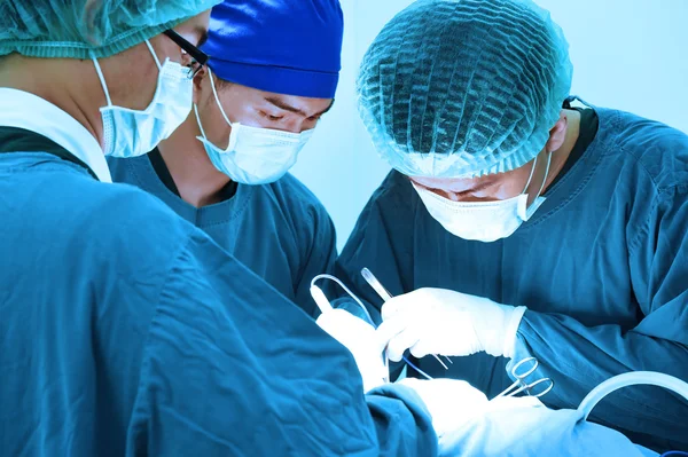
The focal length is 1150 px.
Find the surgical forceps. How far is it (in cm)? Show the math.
Location: (387, 298)
Edges: (364, 268), (445, 369)
Size in pixels = √((445 - 364)² + (369 - 268)²) = 129 px
Actual size ≈ 16.4 cm
Distance from the camera = focal length · actual size / size in pixels = 1150 · 16.4 / 129 = 146.2 cm
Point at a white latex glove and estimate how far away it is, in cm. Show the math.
Location: (448, 324)
Edges: (382, 323), (517, 327)
Size in pixels = √((517 - 382)² + (327 - 323)²) = 135 px
Actual size ≈ 16.7 cm
Distance from the camera = focal length · actual size / size in pixels = 1150 · 16.7 / 135 = 142.3 cm
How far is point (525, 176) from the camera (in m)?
1.387
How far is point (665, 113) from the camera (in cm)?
169.8
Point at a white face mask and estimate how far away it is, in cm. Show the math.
Location: (483, 212)
Edges: (432, 217), (541, 204)
Size in pixels = √((541 - 432)² + (217 - 204)²) = 110 px
Actual size ≈ 13.4 cm
Distance from the camera = focal length · actual size / size in pixels = 1150 · 13.4 / 110 = 140.1 cm
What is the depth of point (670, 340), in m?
1.328
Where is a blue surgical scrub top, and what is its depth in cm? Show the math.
Location: (252, 223)
Edges: (108, 159), (333, 262)
Size in pixels = √((333 - 108)² + (262 - 159)²) = 247 px
Actual size ≈ 34.0 cm
Distance from the camera = focal length · actual size / size in pixels = 1150 · 34.0 / 247 = 158.3 cm
